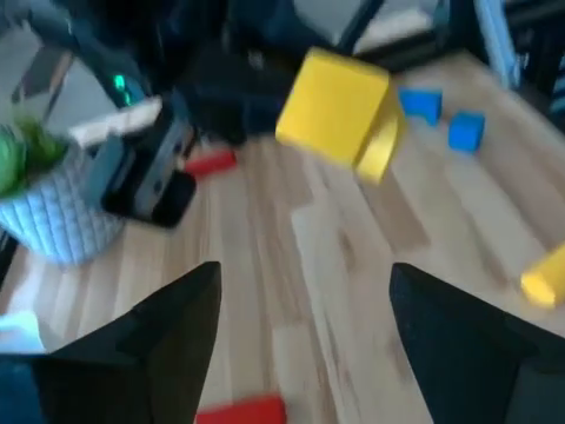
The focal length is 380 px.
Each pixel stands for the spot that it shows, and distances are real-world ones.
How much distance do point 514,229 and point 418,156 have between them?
0.14m

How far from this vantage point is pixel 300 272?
1.316 feet

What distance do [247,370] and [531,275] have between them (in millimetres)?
255

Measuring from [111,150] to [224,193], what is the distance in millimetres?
359

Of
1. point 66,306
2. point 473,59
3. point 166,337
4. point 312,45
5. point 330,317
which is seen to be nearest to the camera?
point 166,337

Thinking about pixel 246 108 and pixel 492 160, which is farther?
pixel 492 160

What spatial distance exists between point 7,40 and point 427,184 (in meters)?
5.85

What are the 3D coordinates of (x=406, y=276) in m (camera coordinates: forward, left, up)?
(0.097, -0.032, -0.016)

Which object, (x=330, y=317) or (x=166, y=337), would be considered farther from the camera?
(x=330, y=317)

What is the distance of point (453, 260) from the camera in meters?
0.36

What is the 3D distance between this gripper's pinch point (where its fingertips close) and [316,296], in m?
0.28

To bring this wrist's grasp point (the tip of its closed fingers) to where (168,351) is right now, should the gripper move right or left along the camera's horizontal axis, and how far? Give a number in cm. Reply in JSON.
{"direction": "left", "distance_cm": 2.8}

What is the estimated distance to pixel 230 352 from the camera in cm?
36.4

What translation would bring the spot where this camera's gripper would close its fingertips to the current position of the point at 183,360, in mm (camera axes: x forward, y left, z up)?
(-38, 28, -8)

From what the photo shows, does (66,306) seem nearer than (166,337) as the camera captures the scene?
No

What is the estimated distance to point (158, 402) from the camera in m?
0.06

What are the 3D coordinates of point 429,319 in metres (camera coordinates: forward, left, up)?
(0.086, -0.033, -0.024)

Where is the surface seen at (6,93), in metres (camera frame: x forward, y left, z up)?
(3.527, 2.596, 1.112)

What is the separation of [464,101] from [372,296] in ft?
1.00

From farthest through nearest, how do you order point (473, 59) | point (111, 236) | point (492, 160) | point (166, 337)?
1. point (473, 59)
2. point (111, 236)
3. point (492, 160)
4. point (166, 337)

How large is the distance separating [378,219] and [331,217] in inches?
2.08

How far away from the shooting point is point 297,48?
16.6 cm

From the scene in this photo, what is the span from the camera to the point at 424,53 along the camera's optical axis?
57.3cm

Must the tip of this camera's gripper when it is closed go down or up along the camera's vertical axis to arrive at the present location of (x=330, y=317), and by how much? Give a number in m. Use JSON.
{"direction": "down", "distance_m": 0.079}

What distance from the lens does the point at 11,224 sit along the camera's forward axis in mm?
443

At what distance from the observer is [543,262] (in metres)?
0.31

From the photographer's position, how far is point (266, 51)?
0.559 ft
